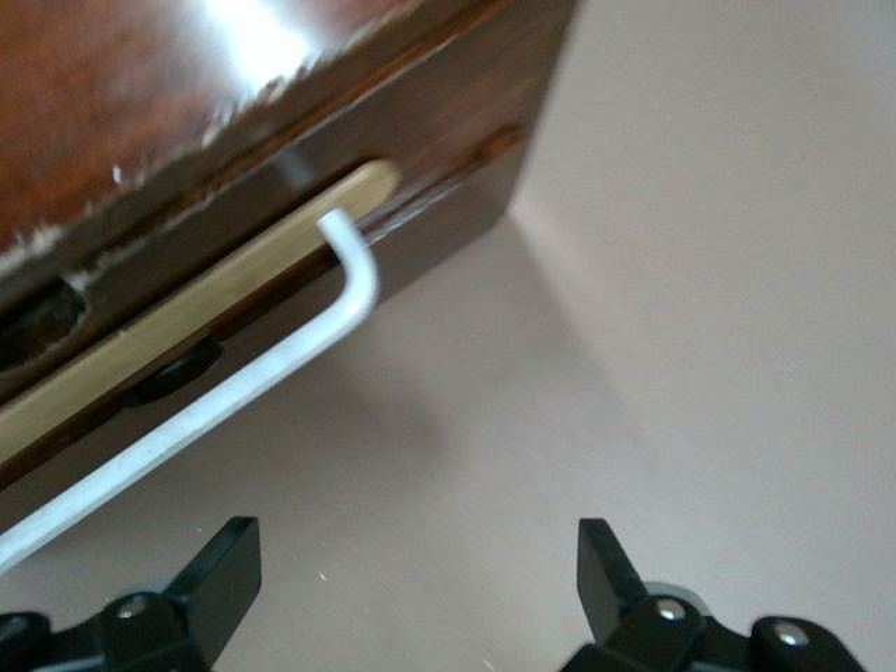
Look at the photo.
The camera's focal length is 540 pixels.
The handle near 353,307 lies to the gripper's left.
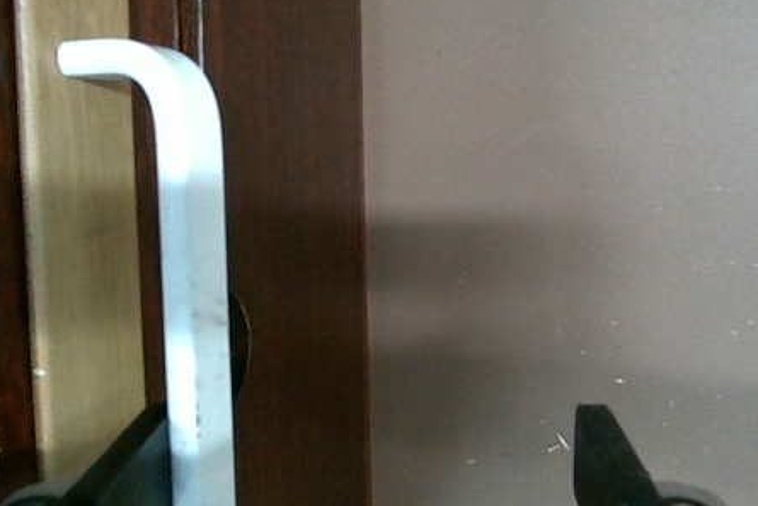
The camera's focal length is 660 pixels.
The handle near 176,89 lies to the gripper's left.
